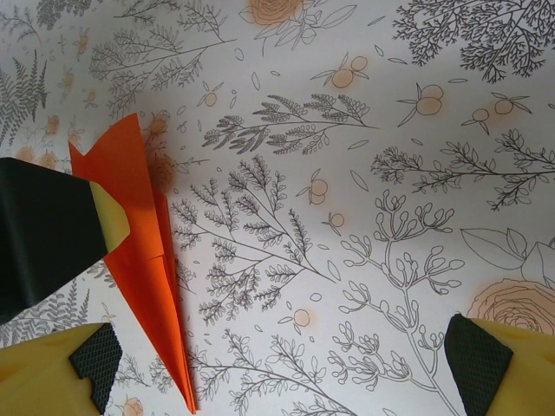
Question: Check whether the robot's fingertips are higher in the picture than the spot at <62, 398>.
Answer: yes

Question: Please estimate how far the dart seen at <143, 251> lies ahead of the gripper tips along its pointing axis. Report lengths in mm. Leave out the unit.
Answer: 121

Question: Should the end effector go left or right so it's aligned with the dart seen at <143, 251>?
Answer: left

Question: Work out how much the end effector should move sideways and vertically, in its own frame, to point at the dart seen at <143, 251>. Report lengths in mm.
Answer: left: 90, then down: 49

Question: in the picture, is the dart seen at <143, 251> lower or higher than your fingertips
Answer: higher

